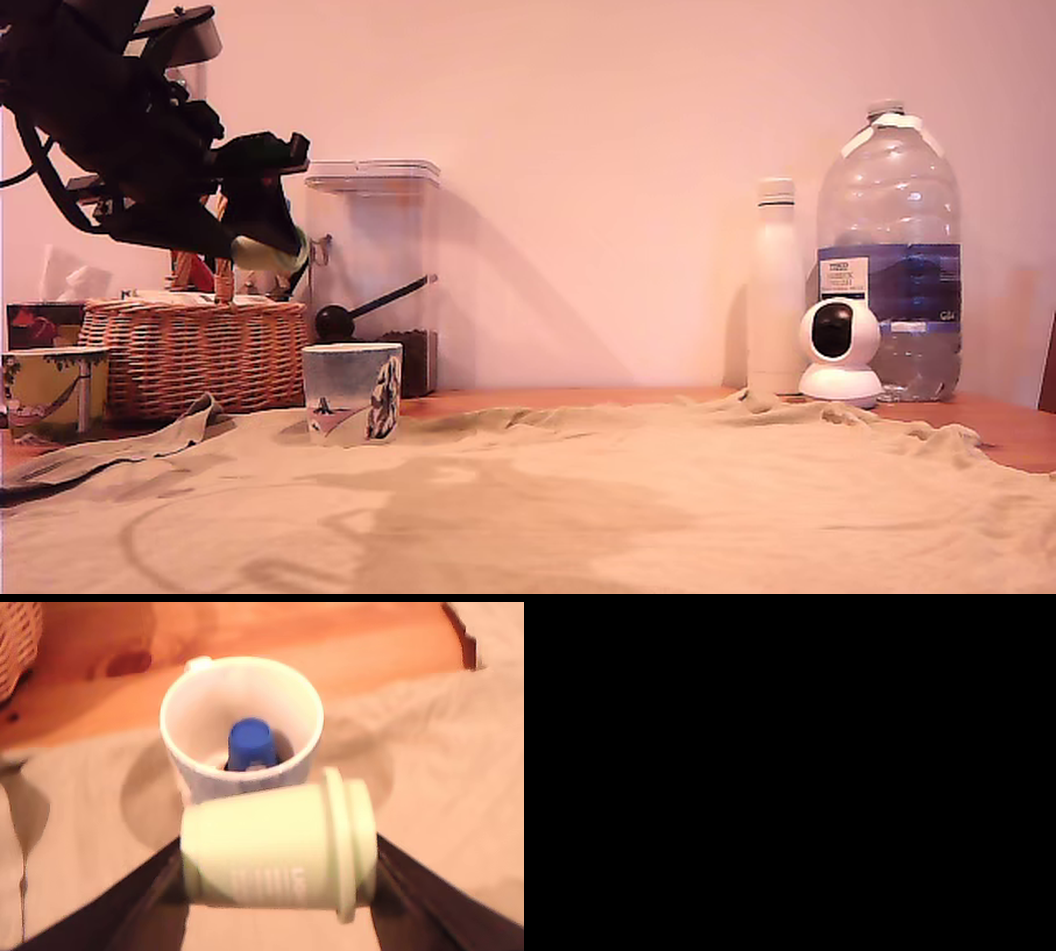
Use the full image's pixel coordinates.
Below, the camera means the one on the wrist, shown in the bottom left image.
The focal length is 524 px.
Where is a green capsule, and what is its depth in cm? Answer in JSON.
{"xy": [281, 846], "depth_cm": 10.9}
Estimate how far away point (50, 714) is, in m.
0.365
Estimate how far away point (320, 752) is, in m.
0.340
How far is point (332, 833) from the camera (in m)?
0.108
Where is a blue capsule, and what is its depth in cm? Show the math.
Position in the image: (251, 744)
Edges: (228, 747), (274, 739)
Apparent size = sqrt((274 - 228)**2 + (747 - 739)**2) = 47 px
Actual size ~ 2.6 cm
Distance = focal length * actual size / apparent size = 524 * 2.6 / 47 = 29.0 cm
